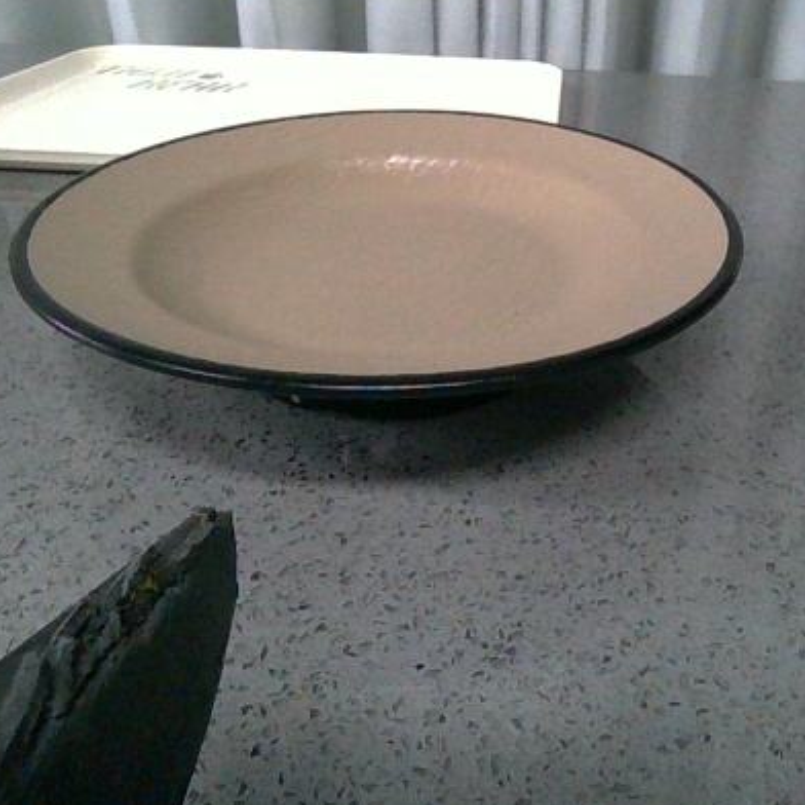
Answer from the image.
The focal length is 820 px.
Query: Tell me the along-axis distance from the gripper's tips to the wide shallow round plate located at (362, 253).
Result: 20.9 cm
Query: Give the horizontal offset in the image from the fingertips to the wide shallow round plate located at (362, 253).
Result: 5.4 cm to the left
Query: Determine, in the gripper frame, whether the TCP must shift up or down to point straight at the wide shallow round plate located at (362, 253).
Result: down
